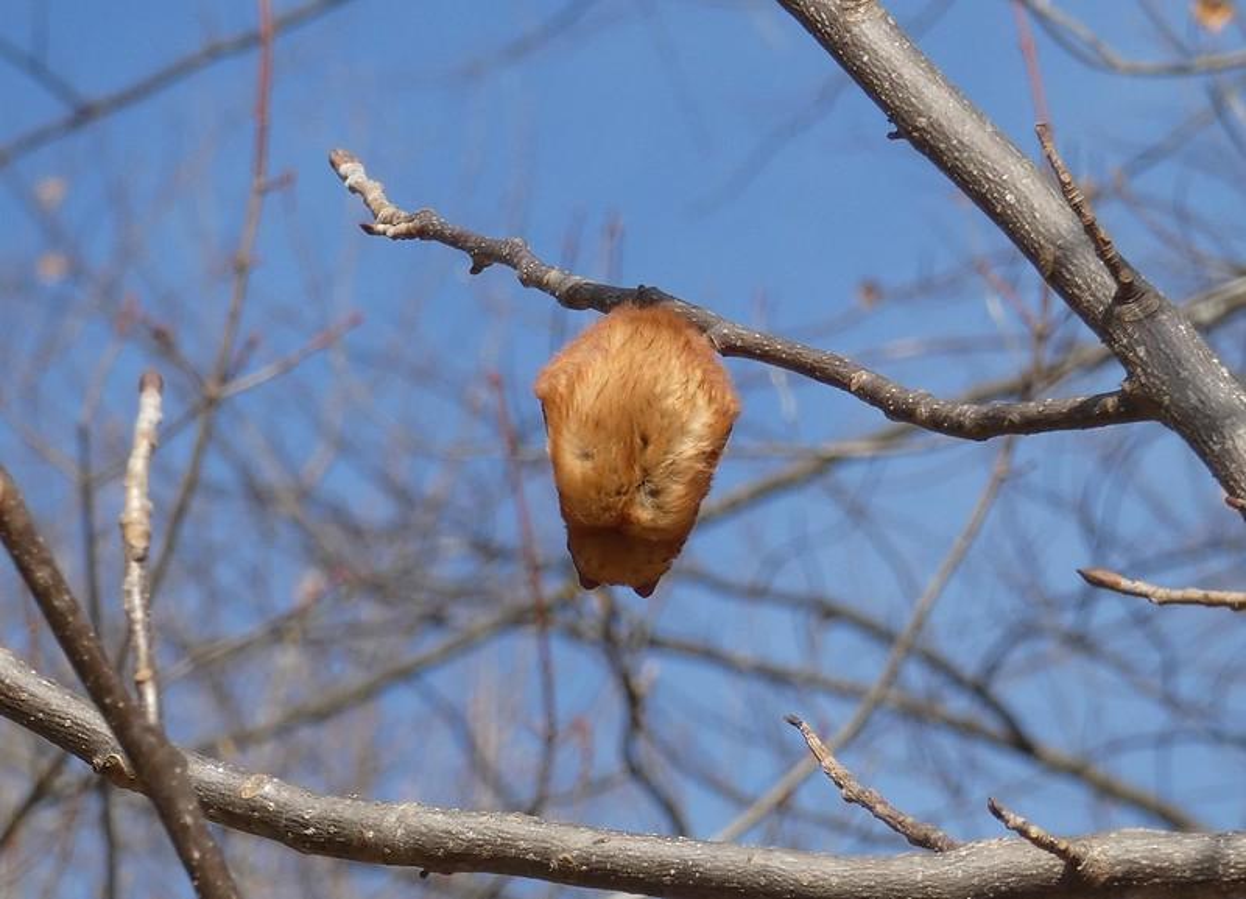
width across the roosting bat: 4 cm.
max dimension of the thin twig seen at 740,337: 23 cm.
deeper object, the small side twig seen at 142,542 vs the thin twig seen at 740,337: The thin twig.
3D distance between the thin twig seen at 740,337 and the small side twig seen at 142,542: 19 cm.
the small side twig seen at 142,542 end-to-end length: 8 cm.
the roosting bat longest visible dimension: 7 cm.
